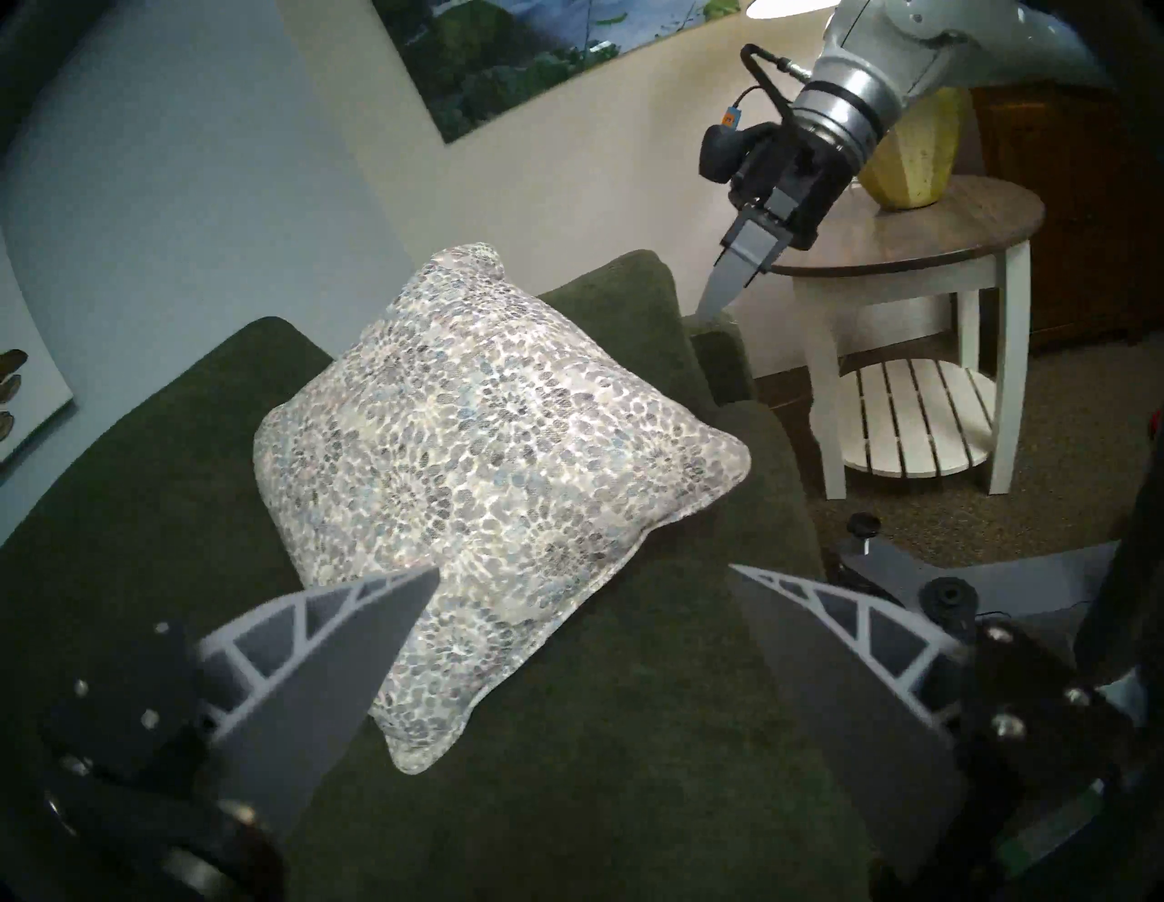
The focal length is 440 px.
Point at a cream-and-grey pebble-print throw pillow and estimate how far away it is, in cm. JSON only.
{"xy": [491, 453], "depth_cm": 35.3}
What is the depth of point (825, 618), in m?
0.076
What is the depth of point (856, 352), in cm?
146.8
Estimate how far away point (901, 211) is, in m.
0.752
